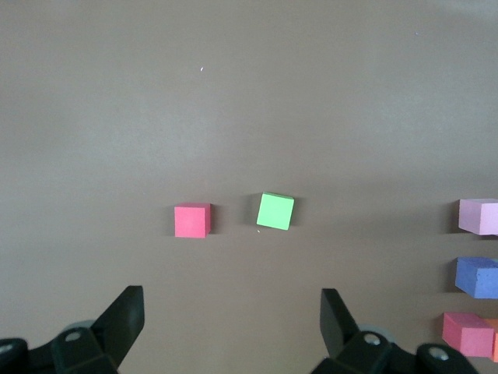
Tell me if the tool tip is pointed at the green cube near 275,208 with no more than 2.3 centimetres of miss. No.
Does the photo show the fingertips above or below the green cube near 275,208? Below.
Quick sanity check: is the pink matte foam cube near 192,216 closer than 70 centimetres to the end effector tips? Yes.
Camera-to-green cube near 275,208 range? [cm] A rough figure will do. 57 centimetres.
